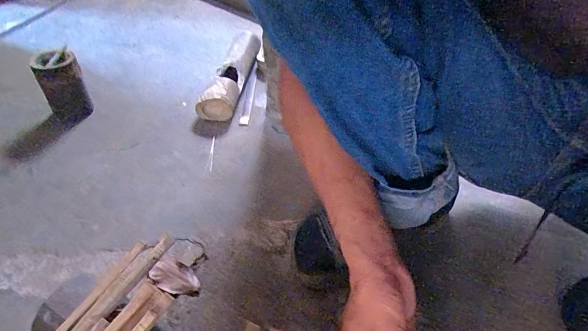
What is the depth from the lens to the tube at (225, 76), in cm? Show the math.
Edges: (252, 32), (207, 120)
Real size parallel to the image plane ≈ 22.0 cm
Size in pixels = √((252 − 207)² + (120 − 32)²) = 99 px
Focal length ≈ 360 px
Depth = focal length × real size / size in pixels = 360 × 22.0 / 99 = 80.0 cm
